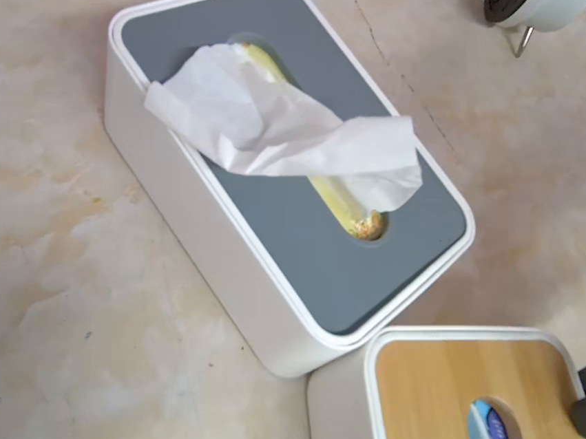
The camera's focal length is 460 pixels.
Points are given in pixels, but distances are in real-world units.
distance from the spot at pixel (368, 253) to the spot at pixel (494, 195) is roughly 7.7 in
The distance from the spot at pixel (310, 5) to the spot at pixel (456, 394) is 8.2 in.
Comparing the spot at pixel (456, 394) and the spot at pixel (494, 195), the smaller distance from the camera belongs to the spot at pixel (456, 394).
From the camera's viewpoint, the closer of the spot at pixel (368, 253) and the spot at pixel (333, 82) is the spot at pixel (368, 253).
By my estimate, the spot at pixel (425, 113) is 14.8 in from the camera.
